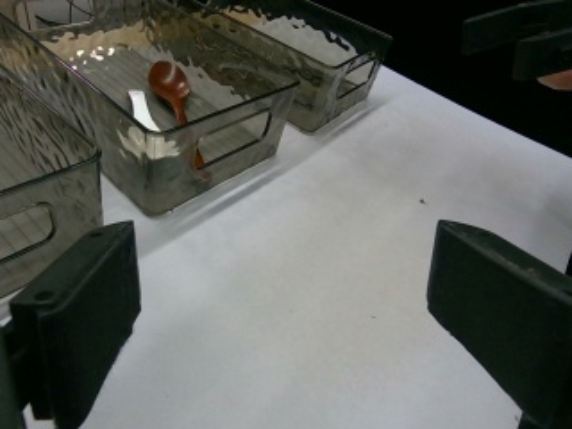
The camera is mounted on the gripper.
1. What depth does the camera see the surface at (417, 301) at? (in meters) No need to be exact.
~0.29 m
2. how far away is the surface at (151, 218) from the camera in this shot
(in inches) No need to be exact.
~11 in
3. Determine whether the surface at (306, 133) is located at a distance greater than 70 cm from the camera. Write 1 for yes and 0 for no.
0
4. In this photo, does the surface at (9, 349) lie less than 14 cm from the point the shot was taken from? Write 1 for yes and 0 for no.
1
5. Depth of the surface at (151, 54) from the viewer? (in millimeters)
~444 mm
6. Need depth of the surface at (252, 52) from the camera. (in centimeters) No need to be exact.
~34 cm
